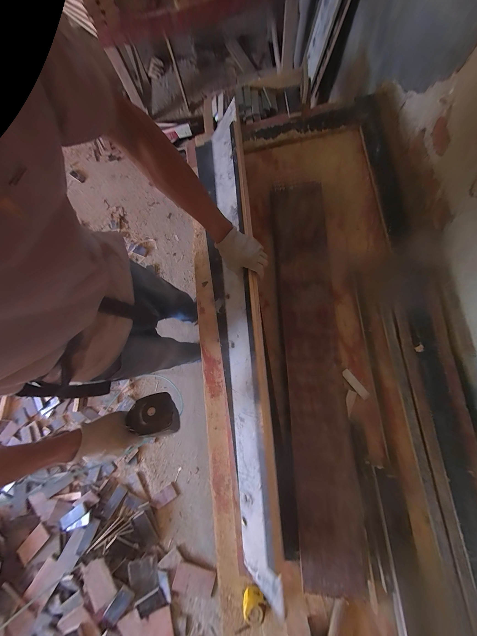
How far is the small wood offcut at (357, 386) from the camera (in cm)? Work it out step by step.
Edges: (342, 370), (367, 398)
True span ≈ 11.7 cm
Span in pixels = √((367 - 342)² + (398 - 370)²) = 38 px
Focal length ≈ 210 px
Distance from the camera = focal length × true span / span in pixels = 210 × 11.7 / 38 = 64.7 cm
